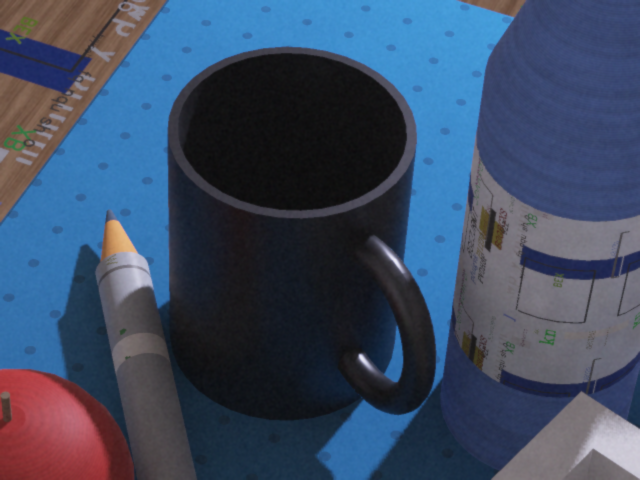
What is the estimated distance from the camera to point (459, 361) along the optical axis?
0.624 m

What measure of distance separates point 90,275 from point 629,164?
0.720ft

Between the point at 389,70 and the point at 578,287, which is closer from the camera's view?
the point at 578,287

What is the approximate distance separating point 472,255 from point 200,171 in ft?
0.336

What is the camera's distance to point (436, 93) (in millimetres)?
758

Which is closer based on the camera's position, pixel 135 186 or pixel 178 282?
pixel 178 282

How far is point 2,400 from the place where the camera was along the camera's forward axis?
0.556 meters

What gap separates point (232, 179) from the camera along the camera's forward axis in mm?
663

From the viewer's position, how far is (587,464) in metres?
0.554

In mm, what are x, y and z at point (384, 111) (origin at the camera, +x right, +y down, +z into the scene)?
(20, -39, 628)

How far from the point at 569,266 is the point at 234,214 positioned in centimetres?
9.7

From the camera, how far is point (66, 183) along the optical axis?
2.351 feet

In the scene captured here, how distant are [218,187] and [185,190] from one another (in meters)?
0.064

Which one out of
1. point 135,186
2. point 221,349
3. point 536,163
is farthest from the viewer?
point 135,186

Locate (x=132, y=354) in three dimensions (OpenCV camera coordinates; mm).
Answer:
(-59, 36, 642)

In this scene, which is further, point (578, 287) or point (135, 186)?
point (135, 186)

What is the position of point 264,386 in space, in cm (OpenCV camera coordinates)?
(-1.7, 4.6, 63.6)

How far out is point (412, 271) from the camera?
0.695 metres

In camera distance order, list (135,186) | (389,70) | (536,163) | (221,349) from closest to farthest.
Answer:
1. (536,163)
2. (221,349)
3. (135,186)
4. (389,70)

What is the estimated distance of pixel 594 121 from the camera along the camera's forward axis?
532mm

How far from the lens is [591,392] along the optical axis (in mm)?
609

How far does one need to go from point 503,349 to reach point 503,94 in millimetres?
90

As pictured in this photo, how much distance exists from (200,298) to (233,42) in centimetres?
17.6
